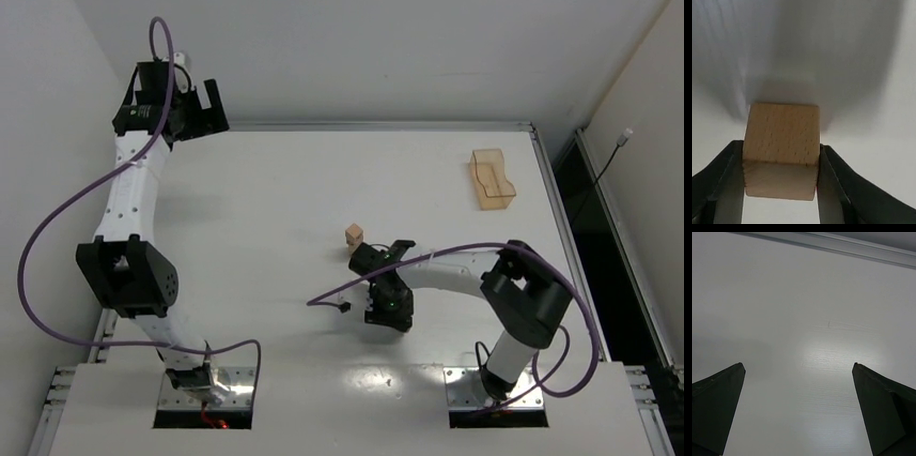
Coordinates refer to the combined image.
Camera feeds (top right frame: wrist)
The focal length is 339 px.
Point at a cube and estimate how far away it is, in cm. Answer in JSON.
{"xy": [782, 134], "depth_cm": 13.2}
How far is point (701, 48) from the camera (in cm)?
12.7
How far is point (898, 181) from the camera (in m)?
0.180
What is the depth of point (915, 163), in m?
0.166
